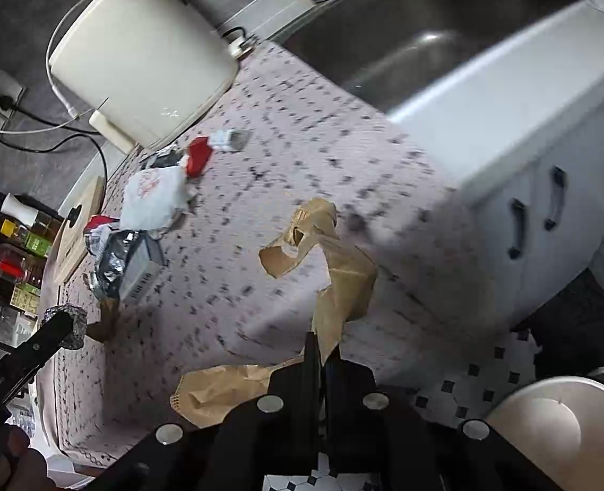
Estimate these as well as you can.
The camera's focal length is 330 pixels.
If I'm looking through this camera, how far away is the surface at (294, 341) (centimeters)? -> It's roughly 25.3 centimeters from the lens.
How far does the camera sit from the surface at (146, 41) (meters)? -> It's about 0.338 meters away.
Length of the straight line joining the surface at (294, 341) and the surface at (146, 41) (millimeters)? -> I get 414 millimeters.
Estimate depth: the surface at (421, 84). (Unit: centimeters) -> That's 46.9 centimeters.
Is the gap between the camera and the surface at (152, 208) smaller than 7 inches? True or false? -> False.
